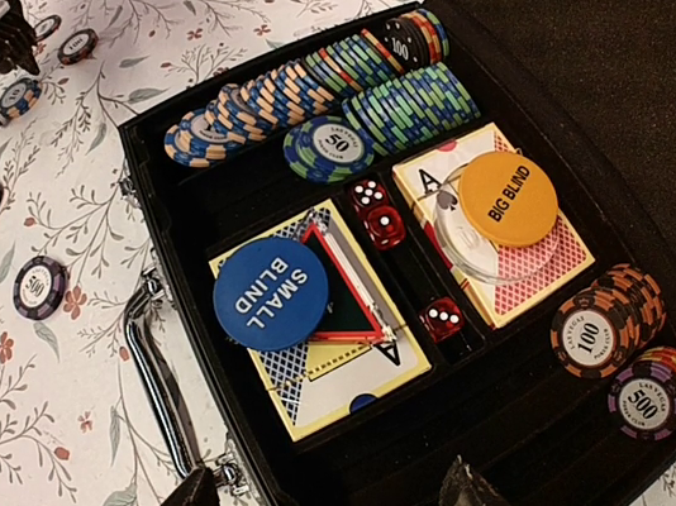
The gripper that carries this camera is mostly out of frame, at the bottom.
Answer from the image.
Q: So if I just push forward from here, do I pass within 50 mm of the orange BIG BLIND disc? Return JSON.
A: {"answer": false}
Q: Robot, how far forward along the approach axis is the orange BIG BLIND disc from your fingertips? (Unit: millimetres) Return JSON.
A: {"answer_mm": 111}
